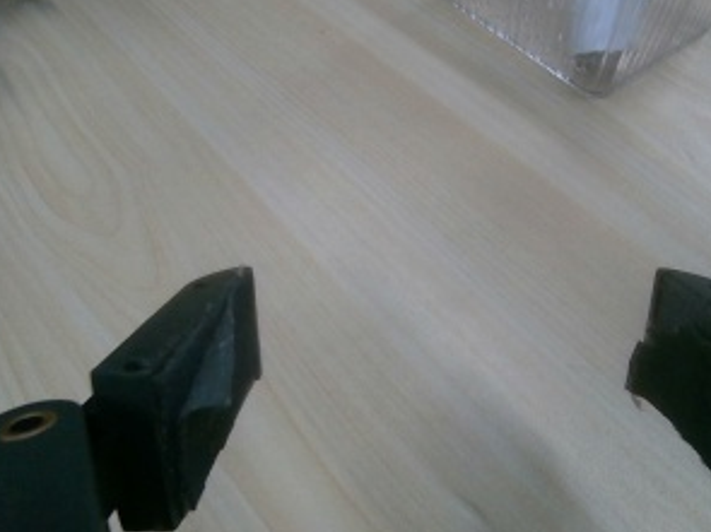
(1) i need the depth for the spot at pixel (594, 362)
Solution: Approx. 14.8 centimetres
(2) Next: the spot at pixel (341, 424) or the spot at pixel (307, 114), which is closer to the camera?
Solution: The spot at pixel (341, 424)
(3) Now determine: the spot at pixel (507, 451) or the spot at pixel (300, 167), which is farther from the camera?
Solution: The spot at pixel (300, 167)
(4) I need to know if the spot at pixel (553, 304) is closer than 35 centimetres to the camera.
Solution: Yes
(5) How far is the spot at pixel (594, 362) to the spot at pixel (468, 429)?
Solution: Approx. 4.2 centimetres
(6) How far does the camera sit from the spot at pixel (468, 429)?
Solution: Approx. 14.4 centimetres
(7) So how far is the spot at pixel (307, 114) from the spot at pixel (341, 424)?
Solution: Approx. 12.5 centimetres
